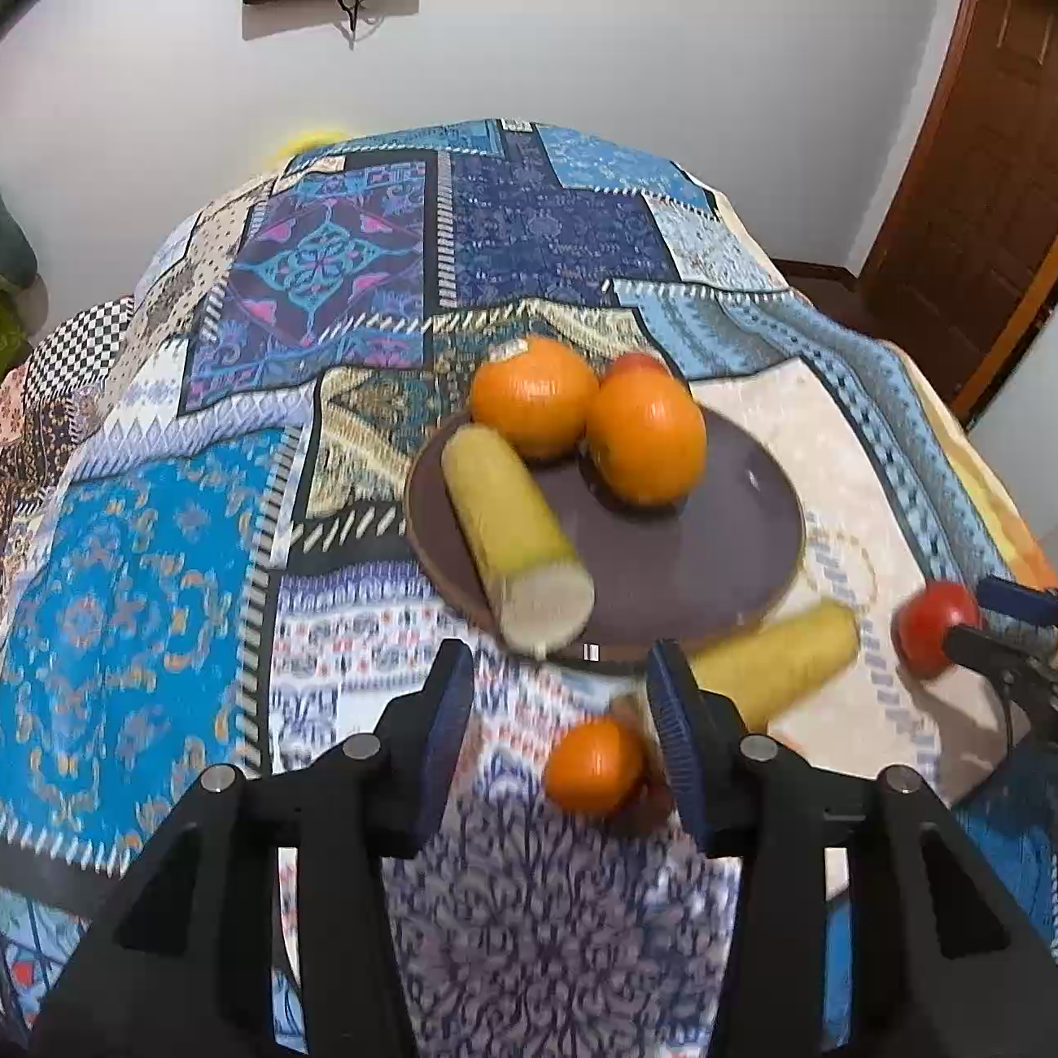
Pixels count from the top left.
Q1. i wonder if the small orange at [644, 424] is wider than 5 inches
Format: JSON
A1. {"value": false}

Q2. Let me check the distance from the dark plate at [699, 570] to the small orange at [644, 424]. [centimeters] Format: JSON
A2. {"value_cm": 7.2}

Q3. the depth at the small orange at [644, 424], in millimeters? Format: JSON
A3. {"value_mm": 213}

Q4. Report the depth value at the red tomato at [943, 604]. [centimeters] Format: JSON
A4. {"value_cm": 18.9}

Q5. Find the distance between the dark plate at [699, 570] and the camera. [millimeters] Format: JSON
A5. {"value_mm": 225}

